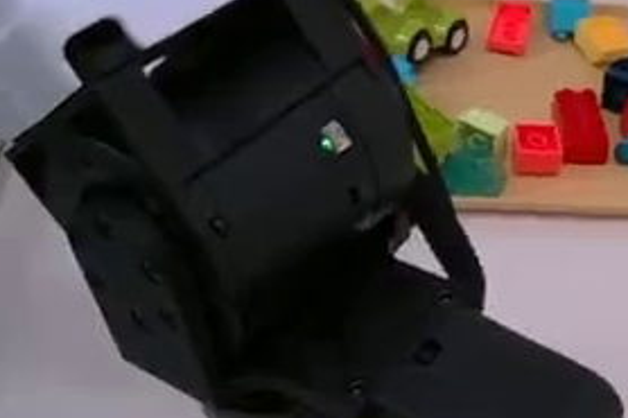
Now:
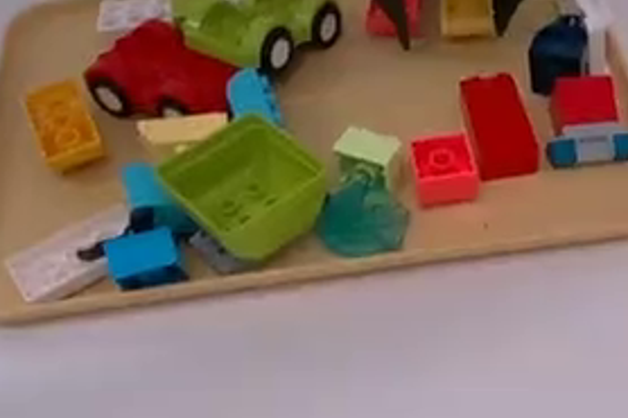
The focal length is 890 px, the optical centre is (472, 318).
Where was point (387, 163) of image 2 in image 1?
[496, 135]
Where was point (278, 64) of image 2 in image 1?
[419, 57]
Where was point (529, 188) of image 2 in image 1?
[599, 174]
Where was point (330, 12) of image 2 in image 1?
[461, 28]
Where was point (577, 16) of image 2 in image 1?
out of view
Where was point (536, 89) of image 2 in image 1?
[607, 103]
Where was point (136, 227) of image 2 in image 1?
hidden
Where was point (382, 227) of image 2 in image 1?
[487, 180]
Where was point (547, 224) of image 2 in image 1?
[610, 199]
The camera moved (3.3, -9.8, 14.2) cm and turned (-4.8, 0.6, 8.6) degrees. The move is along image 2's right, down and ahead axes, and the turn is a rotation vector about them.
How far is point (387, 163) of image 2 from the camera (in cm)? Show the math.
Same point in image 1: (496, 135)
Lens distortion: small
Corrected for the turn = (496, 135) rotated by (4.8, -0.6, -8.6) degrees = (453, 55)
Parallax in y = 55 − 163 = -108 px
Pixels from centre = 55 − 318 = -263 px
Depth = (focal length × move down − pixels from centre × move ahead) ÷ parallax = (890 × (-9.8) − (-263) × 14.2) ÷ (-108) = (-8722 − (-3734.6)) ÷ (-108) = -4987.4 ÷ (-108) = 46.2 cm
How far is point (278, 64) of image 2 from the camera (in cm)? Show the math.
Same point in image 1: (419, 57)
Lens distortion: small
Corrected for the turn = (419, 57) rotated by (4.8, -0.6, -8.6) degrees = (363, -14)
Parallax in x = 363 − 278 = 85 px
Pixels from centre = 363 − 472 = -109 px
Depth = (focal length × move right − pixels from centre × move ahead) ÷ parallax = (890 × 3.3 − (-109) × 14.2) ÷ 85 = (2937 − (-1547.8)) ÷ 85 = 4484.8 ÷ 85 = 52.8 cm
